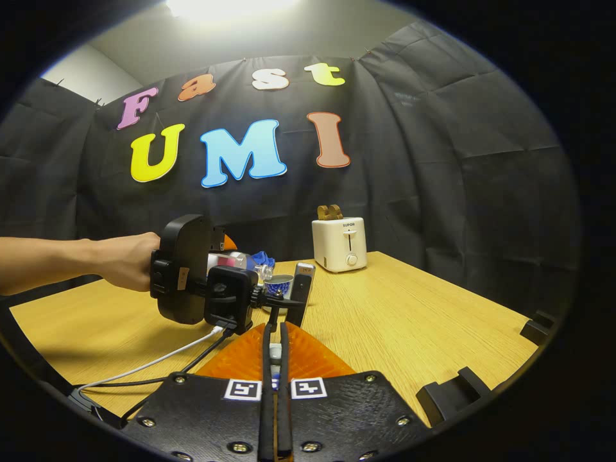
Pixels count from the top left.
1. I'm checking: the surface at column 429, row 271 further than 2000mm from the camera?
no
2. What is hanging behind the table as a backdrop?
Black fabric with colorful letters on it.
3. What distance is the cream toaster at column 340, row 244 from the camera at, in mm? Leave out the unit.
559
4. What is the depth value of the surface at column 431, row 219, in mm? Leave out the unit.
691
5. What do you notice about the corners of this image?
They are dark, with a rounded fisheye border.
6. Need depth of the wooden table at column 407, row 320 from the camera. [mm] Leave out the unit.
264
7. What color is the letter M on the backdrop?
Blue
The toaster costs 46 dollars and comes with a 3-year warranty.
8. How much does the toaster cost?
The toaster costs 46 dollars.
